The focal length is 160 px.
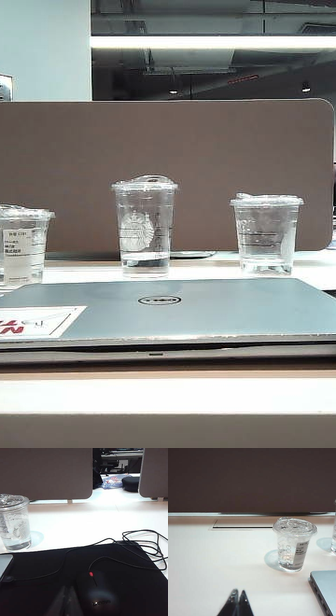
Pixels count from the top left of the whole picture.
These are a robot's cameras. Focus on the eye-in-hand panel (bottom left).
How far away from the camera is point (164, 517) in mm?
566

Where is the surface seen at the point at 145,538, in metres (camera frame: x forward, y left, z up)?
(0.443, -0.169, -0.019)

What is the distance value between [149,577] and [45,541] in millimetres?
274

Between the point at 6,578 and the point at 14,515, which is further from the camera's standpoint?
the point at 14,515

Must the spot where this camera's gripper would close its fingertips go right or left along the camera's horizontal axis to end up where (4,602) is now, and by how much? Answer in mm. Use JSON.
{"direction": "left", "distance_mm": 124}

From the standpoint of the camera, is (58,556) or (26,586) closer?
(26,586)

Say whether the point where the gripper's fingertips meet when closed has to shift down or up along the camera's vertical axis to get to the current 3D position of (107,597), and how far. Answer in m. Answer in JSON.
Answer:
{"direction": "down", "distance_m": 0.061}

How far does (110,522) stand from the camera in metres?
0.536

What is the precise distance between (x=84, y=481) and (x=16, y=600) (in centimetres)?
52.5

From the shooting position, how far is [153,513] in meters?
0.597

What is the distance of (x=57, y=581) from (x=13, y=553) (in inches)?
5.86

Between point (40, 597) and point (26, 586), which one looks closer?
point (40, 597)

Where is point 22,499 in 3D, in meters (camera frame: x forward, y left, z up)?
(0.373, 0.143, 0.076)

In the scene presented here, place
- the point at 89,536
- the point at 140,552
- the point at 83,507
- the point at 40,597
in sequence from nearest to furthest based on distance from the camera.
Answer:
1. the point at 40,597
2. the point at 140,552
3. the point at 89,536
4. the point at 83,507

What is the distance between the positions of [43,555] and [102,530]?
0.657ft

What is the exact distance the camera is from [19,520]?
36.4 centimetres

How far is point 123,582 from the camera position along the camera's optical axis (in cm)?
30.0

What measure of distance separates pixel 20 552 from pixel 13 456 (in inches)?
16.43

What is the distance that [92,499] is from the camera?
0.764 meters

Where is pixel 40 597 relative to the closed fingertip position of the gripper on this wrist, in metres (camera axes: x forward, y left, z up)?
(0.177, 0.065, -0.075)

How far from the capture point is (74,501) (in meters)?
0.748

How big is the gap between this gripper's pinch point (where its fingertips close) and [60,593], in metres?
0.199

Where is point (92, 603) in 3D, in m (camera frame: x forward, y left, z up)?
(0.232, -0.012, -0.103)

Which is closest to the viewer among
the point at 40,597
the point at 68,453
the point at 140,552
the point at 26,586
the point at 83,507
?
the point at 40,597

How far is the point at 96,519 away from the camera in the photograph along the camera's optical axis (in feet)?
1.833

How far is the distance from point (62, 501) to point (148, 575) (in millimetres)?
546

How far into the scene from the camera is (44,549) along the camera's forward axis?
40.9 centimetres
